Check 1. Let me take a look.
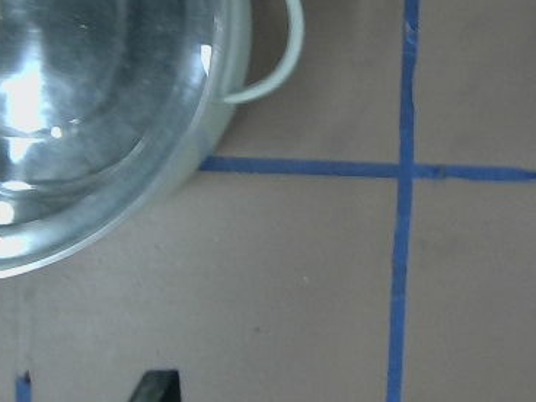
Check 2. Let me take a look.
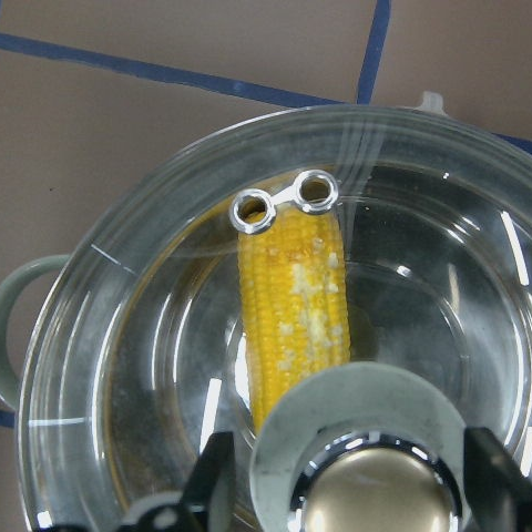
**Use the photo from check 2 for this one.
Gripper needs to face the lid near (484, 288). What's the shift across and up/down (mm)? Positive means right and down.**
[77, -35]

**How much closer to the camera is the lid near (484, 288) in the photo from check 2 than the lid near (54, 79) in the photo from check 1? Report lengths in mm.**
129

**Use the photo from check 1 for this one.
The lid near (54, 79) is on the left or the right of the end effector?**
left

